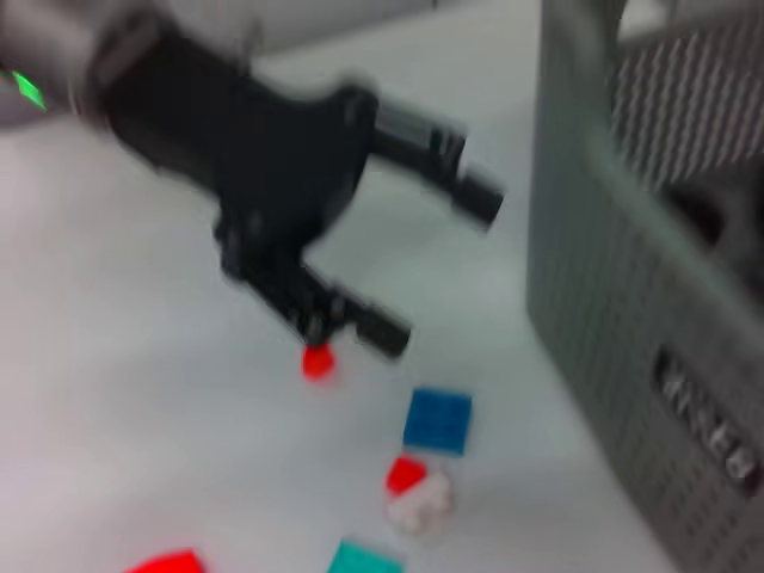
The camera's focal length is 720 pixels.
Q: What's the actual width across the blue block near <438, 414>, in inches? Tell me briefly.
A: Something like 1.2 inches.
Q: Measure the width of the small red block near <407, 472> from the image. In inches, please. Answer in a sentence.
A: I'd say 0.8 inches.
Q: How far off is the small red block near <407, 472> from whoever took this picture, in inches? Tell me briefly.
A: 14.1 inches or so.
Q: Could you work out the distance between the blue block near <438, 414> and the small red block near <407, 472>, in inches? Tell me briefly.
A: Estimated: 1.4 inches.
